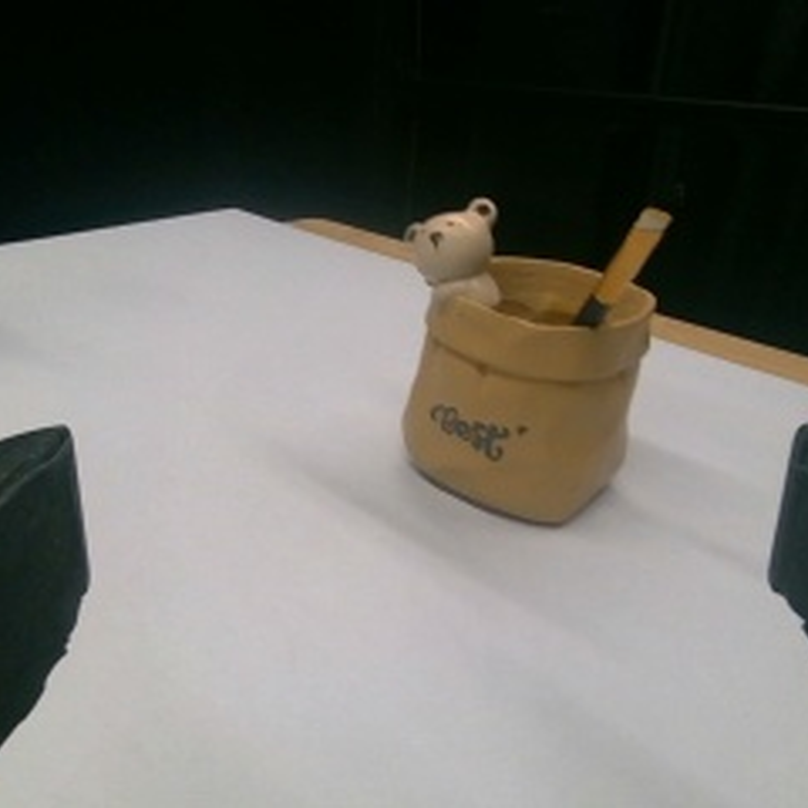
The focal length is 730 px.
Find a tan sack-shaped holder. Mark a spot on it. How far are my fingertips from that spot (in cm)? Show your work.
Where the fingertips would meet: pixel (416, 460), depth ≈ 11.2 cm
Tan sack-shaped holder: pixel (520, 392), depth ≈ 24.1 cm
Ahead = object depth − fingertip depth = 24.1 − 11.2 = 12.9 cm
Right of the fingertips ≈ 4.5 cm
Down from the fingertips ≈ -1.3 cm
Distance = √(ahead² + right² + down²) = √(12.9² + 4.5² + (-1.3)²) = 13.7 cm
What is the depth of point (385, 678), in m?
0.199
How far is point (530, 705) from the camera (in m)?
0.192
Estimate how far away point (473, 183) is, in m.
1.641
